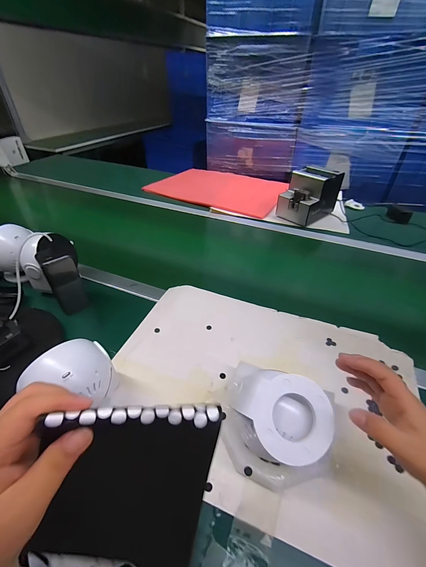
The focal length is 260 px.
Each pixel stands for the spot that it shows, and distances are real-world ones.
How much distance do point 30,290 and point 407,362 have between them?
2.495 feet

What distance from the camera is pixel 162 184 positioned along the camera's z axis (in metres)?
1.12

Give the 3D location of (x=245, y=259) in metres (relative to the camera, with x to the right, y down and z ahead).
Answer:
(0.155, -0.114, 1.245)

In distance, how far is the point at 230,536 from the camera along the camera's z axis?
0.29 m

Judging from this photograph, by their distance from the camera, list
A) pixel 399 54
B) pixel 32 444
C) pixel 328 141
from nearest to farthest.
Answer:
1. pixel 32 444
2. pixel 399 54
3. pixel 328 141

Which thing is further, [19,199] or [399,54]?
[19,199]

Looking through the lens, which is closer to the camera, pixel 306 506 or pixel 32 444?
pixel 32 444

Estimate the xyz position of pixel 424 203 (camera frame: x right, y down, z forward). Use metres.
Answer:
(0.869, -0.327, 1.061)

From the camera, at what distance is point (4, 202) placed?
53.03 inches

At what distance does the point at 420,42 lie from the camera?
81.1 centimetres

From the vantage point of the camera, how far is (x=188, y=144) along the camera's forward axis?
2157mm

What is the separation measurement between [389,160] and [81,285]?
119.1 centimetres

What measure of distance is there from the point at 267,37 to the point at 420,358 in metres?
1.35

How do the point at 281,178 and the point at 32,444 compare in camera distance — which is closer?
the point at 32,444

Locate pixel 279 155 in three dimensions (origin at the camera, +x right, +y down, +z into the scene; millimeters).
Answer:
(295, -571, 1146)

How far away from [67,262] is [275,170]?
101.7cm

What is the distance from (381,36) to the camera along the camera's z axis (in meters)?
0.84

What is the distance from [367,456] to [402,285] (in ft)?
3.31

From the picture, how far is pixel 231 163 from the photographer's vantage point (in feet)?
4.11

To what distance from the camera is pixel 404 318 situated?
110.7 cm

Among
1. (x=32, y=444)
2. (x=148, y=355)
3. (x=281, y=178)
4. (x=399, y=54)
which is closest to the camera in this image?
(x=32, y=444)

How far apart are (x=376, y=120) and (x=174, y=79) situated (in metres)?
1.78

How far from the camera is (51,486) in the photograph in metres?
0.16
